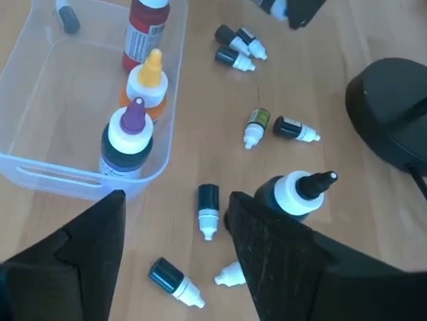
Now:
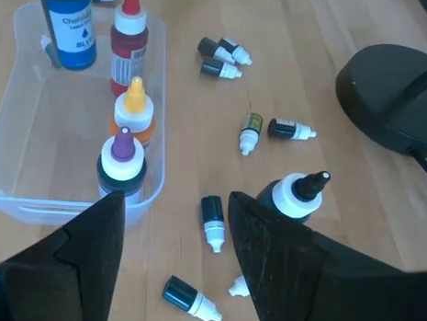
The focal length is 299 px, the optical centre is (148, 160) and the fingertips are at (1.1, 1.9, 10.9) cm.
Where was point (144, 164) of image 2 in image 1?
[151, 140]
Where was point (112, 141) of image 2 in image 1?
[123, 111]
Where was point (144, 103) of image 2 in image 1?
[159, 79]
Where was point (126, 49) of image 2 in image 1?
[144, 22]
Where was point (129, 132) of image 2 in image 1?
[143, 104]
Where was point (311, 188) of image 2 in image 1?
[316, 186]
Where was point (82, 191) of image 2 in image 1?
[82, 159]
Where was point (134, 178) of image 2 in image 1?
[139, 153]
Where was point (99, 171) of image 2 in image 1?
[104, 141]
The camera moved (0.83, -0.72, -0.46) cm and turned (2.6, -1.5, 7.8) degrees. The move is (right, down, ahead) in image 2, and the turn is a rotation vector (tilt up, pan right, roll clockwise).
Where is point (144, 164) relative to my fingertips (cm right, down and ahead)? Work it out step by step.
Match in image 1: (151, 140)
Lens distortion: small
With the camera's turn undone = (151, 140) rotated by (-2.6, 1.5, -7.8) degrees = (157, 153)
Parallax in x = 157 - 144 = 13 px
Pixels from centre = 157 - 148 = 9 px
Depth = (focal length * move right - pixels from centre * move ahead) / parallax = (299 * 0.83 - 9 * (-0.46)) / 13 = (248.17 - (-4.14)) / 13 = 252.31 / 13 = 19.4 cm
Right of the camera = (x - centre x) * depth / focal length = (144 - 148) * 19.4 / 299 = -0.3 cm
Down from the camera = (y - centre y) * depth / focal length = (164 - 160) * 19.4 / 299 = 0.3 cm
Offset = (right, down, depth) - fingertips = (-0.3, 0.3, 19.4) - (1.1, 1.9, 10.9) = (-1.4, -1.6, 8.5) cm
Is that point where the fingertips would close? no
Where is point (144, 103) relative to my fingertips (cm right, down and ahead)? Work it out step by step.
Match in image 1: (159, 79)
Lens distortion: small
With the camera's turn undone = (159, 79) rotated by (-2.6, 1.5, -7.8) degrees = (157, 92)
Parallax in x = 157 - 144 = 13 px
Pixels from centre = 157 - 148 = 9 px
Depth = (focal length * move right - pixels from centre * move ahead) / parallax = (299 * 0.83 - 9 * (-0.46)) / 13 = (248.17 - (-4.14)) / 13 = 252.31 / 13 = 19.4 cm
Right of the camera = (x - centre x) * depth / focal length = (144 - 148) * 19.4 / 299 = -0.3 cm
Down from the camera = (y - centre y) * depth / focal length = (103 - 160) * 19.4 / 299 = -3.7 cm
Offset = (right, down, depth) - fingertips = (-0.3, -3.7, 19.4) - (1.1, 1.9, 10.9) = (-1.4, -5.6, 8.5) cm
Is that point where the fingertips would close? no
